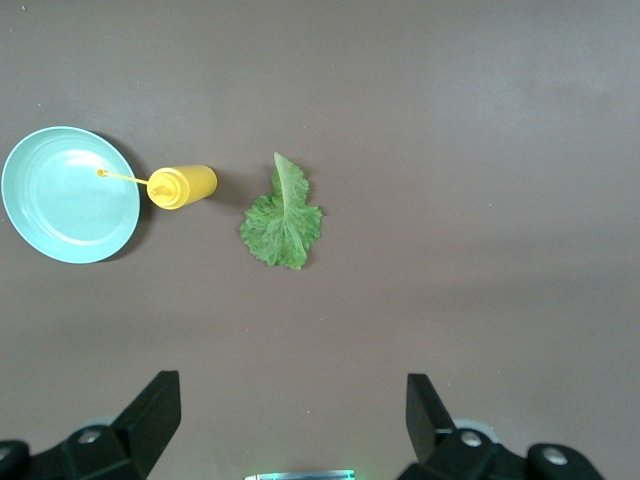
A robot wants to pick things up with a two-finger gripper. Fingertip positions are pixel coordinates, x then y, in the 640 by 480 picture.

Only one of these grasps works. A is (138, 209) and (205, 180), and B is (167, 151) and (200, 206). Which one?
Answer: A

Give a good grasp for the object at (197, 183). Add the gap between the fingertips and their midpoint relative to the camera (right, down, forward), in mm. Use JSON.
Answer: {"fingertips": [[162, 160], [176, 217]], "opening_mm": 66, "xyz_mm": [-176, -60, 443]}

